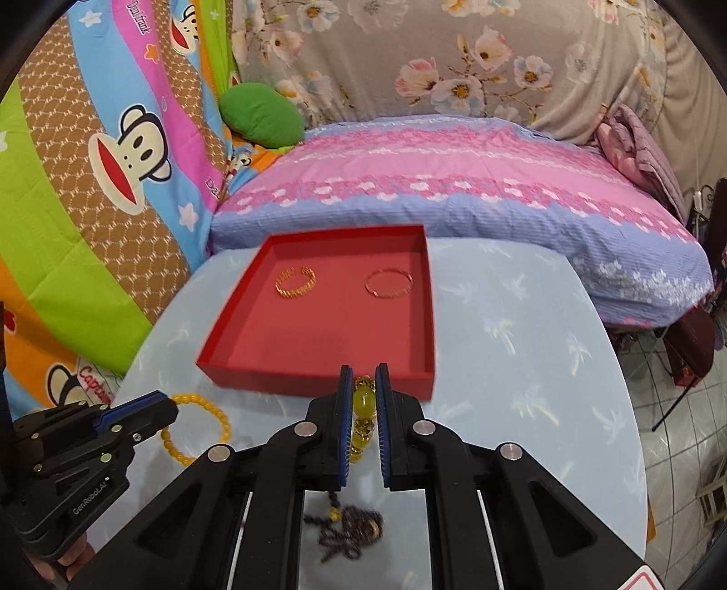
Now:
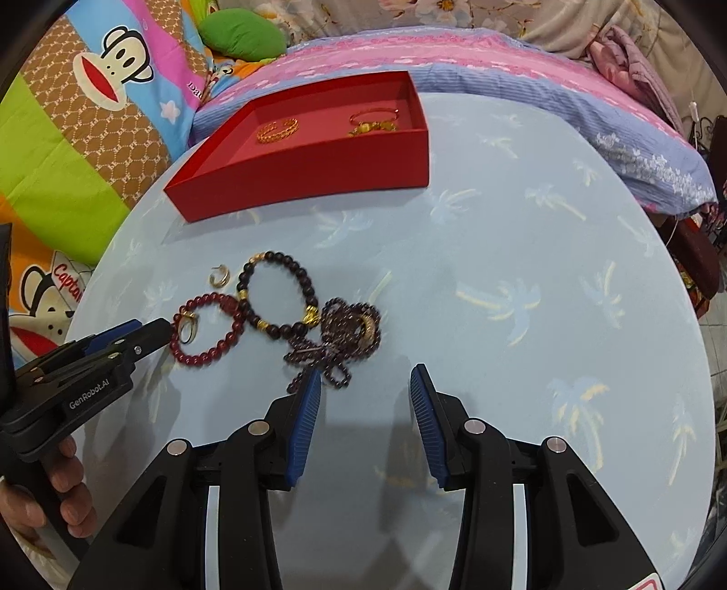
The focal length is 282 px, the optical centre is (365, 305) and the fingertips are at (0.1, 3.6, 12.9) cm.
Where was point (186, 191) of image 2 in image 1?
[217, 370]
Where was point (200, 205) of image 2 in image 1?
[228, 377]
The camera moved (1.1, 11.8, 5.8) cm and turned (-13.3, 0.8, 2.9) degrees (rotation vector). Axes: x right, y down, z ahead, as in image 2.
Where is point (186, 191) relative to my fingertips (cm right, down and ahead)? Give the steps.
In image 1: (217, 370)
Lens distortion: too large to triangulate
Estimated depth: about 20.2 cm
Right of the camera: about -16.2 cm
Down from the camera: about -10.3 cm
From the fingertips = (right, down, depth) - fingertips = (-16.2, -10.3, 20.2) - (0.1, 3.6, 12.9) = (-16.3, -13.9, 7.3) cm
Between the fingers? no
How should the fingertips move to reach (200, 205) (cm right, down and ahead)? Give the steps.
In image 1: (228, 377)
Lens distortion: too large to triangulate
Estimated depth: about 21.9 cm
Right of the camera: about -15.4 cm
Down from the camera: about -9.4 cm
From the fingertips = (right, down, depth) - fingertips = (-15.4, -9.4, 21.9) - (0.1, 3.6, 12.9) = (-15.5, -13.0, 9.0) cm
Between the fingers? no
